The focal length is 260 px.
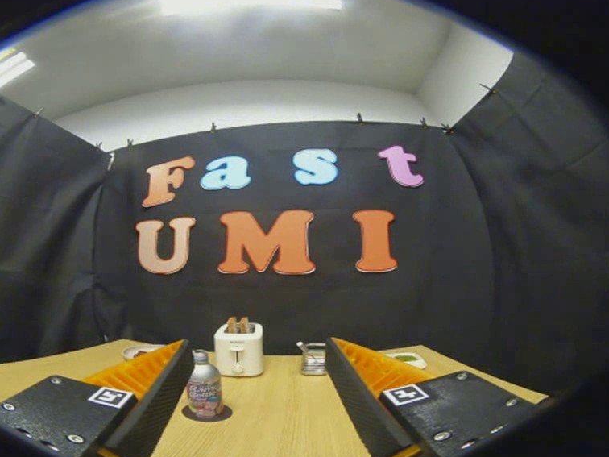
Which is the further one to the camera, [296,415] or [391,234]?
[391,234]

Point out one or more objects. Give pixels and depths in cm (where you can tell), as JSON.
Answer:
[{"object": "white dish", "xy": [410, 359]}, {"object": "small clear container", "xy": [313, 359]}, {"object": "white toaster", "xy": [238, 350], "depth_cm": 59.1}, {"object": "dark round coaster", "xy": [221, 417], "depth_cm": 36.1}]

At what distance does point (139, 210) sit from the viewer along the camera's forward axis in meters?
1.029

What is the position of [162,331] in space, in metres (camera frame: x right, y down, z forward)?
(-0.572, 0.487, 0.891)

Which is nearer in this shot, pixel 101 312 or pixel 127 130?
pixel 101 312

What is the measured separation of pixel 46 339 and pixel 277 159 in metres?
1.300

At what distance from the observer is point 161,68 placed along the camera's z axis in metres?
1.510

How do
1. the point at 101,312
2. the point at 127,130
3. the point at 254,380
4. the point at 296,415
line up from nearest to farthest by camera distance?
the point at 296,415 < the point at 254,380 < the point at 101,312 < the point at 127,130

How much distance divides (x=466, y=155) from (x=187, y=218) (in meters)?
1.388

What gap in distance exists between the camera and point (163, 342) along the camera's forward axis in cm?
87.7

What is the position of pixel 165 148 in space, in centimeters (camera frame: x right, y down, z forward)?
(-65.8, -47.2, 111.7)

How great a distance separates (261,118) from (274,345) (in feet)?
5.276

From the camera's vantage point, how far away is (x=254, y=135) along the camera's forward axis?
112.6 cm

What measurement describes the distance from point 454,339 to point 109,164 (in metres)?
1.953

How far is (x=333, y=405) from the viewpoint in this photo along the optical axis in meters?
0.442

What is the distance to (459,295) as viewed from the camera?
0.947 meters

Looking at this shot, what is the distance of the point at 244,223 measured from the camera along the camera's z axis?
101.1 centimetres

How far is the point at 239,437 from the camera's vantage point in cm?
29.3
